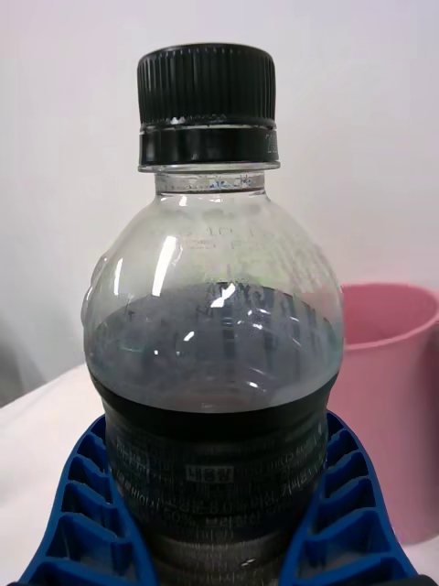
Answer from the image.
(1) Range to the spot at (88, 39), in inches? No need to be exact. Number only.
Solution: 22
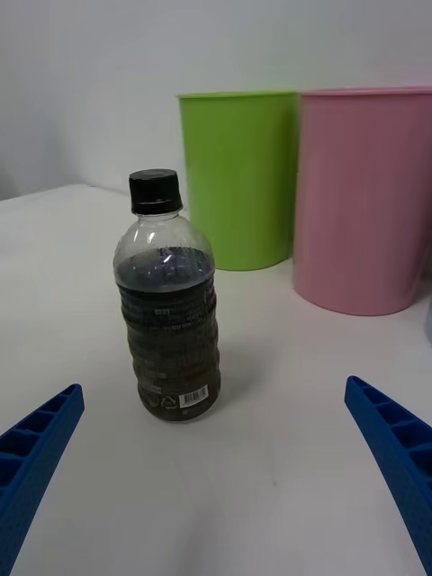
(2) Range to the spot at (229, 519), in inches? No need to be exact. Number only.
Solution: 8
